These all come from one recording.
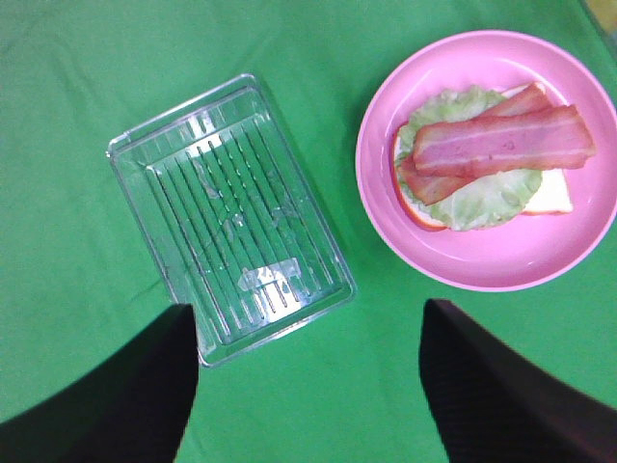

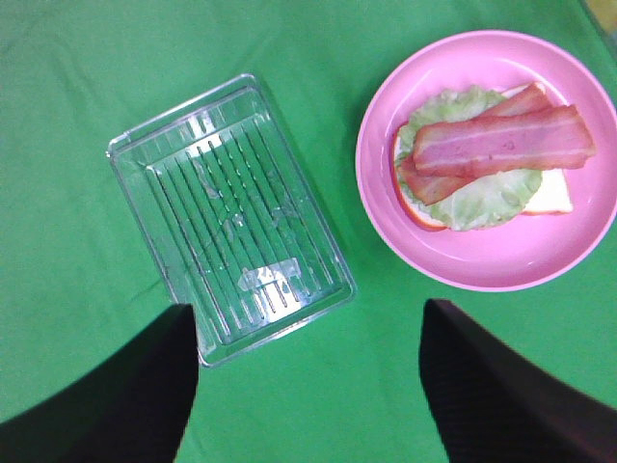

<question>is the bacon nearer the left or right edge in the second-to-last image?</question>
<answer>Right</answer>
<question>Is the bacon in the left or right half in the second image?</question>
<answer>Right</answer>
